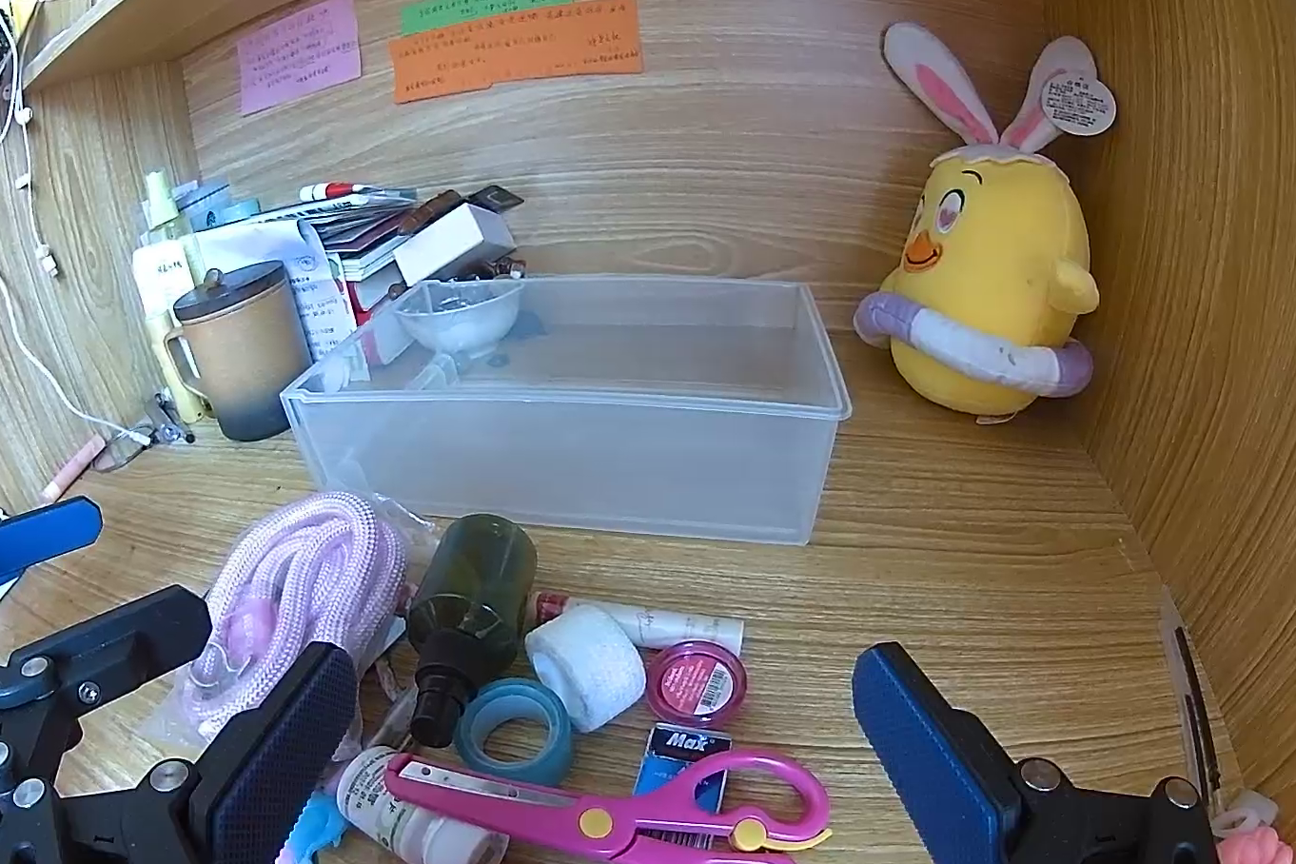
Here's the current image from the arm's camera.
Shifting the white gauze roll at pixel (579, 654) which way, right or left in the camera view, would widen the horizontal gap between it and the yellow chick plush?
Options: right | left
left
If I pad the canvas so the yellow chick plush ends up centred, which side needs the extra padding, right or left?
Options: right | left
right
After turning the picture upside down, would the blue tape roll at pixel (500, 701) end up nearer the top edge than the yellow chick plush?
Options: yes | no
yes
Suppose a laser rangefinder on the camera measures both. Which reflection returns later, the white gauze roll at pixel (579, 654) or the yellow chick plush?
Options: the yellow chick plush | the white gauze roll
the yellow chick plush
